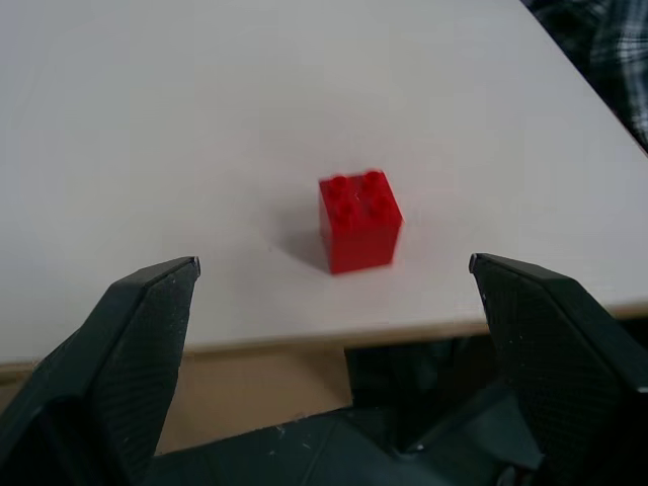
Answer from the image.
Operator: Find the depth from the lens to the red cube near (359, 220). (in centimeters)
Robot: Approximately 16.3 centimeters
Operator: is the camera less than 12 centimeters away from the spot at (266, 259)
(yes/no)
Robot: No
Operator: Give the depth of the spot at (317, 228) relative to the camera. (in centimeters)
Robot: Approximately 20.2 centimeters
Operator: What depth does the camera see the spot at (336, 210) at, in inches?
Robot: Approximately 6.4 inches
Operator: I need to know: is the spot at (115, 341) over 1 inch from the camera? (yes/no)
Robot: Yes
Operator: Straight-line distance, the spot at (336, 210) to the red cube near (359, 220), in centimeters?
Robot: Approximately 1.0 centimeters
